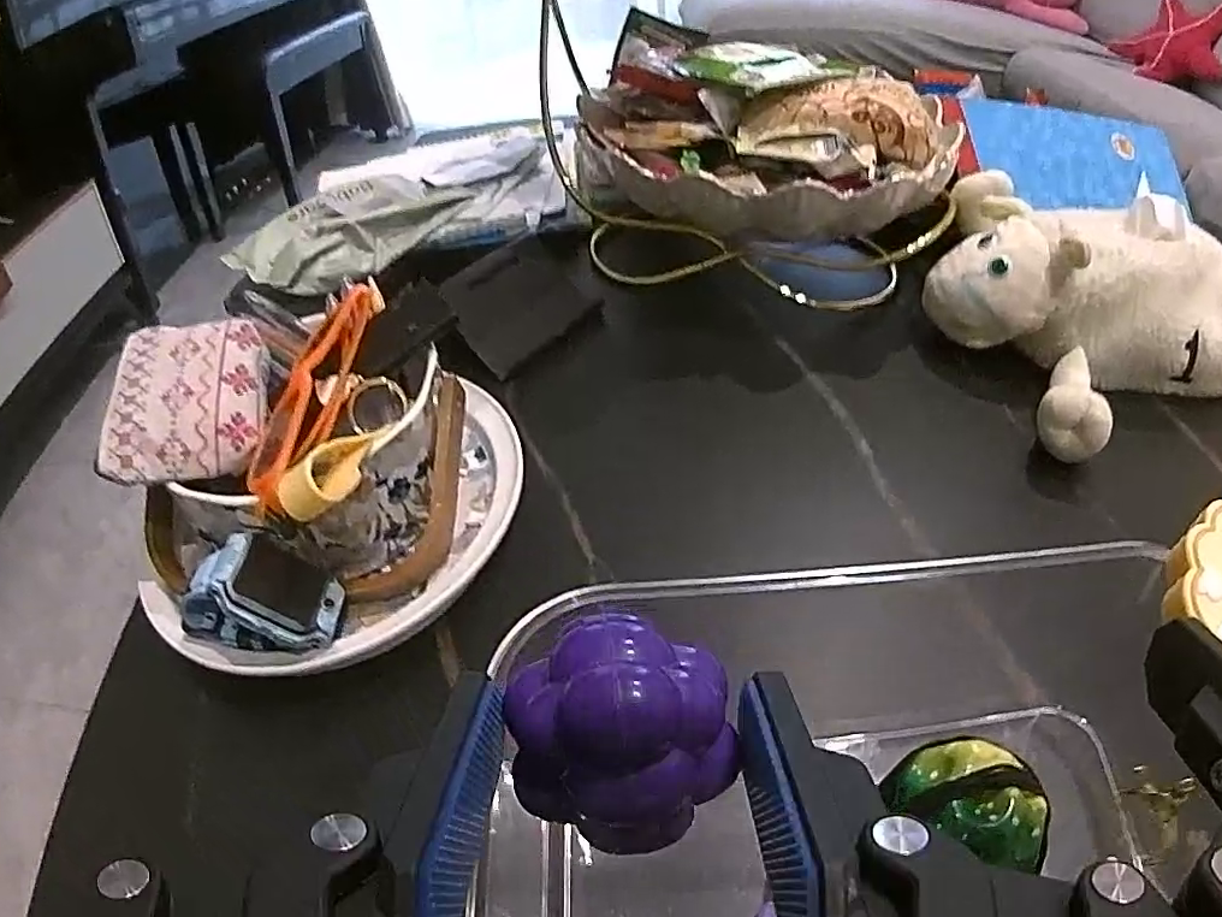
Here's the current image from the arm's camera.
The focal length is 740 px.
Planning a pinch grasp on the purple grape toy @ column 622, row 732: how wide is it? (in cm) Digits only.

3.2

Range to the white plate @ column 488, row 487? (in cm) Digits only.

36.2

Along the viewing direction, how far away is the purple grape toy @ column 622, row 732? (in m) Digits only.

0.100

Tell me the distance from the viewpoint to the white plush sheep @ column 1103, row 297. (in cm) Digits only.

36.9

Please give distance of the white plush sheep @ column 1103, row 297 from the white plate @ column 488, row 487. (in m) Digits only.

0.376

